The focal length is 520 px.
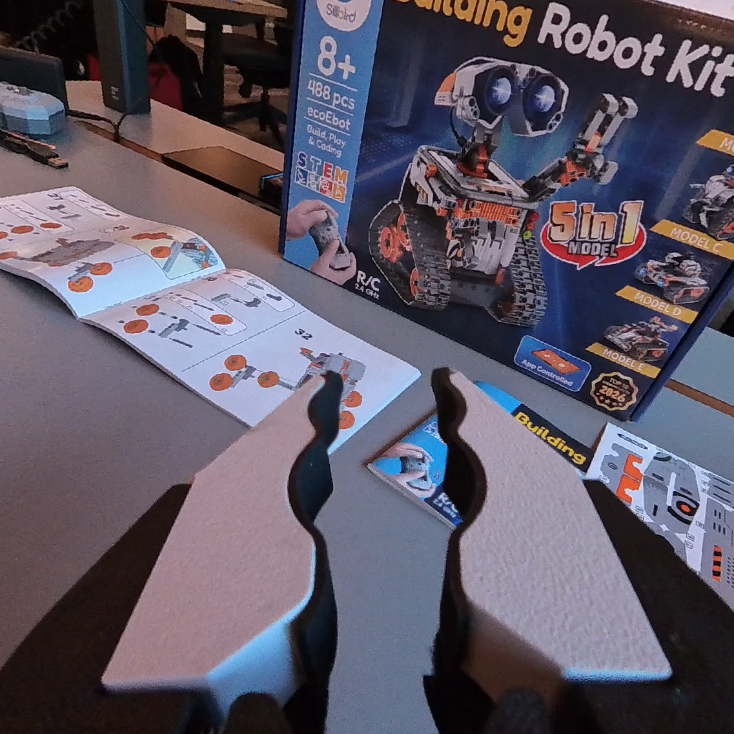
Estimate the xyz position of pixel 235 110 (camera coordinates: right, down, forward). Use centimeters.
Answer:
(-72.2, -142.0, 320.3)

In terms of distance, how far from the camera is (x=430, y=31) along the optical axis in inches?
13.14

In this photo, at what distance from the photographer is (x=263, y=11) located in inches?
95.20

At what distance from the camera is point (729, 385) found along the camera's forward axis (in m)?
0.44

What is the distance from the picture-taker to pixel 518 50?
312mm

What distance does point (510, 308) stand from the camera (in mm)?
373

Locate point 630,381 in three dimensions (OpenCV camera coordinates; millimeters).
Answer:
(184, 13, 348)

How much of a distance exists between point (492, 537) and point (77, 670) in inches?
2.33

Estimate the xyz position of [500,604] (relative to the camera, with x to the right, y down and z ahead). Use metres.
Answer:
(0.019, 0.033, 0.068)

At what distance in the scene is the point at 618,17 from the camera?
0.924ft

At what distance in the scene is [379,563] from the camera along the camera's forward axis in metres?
0.23

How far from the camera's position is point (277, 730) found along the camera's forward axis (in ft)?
0.18

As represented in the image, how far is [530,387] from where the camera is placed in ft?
1.24
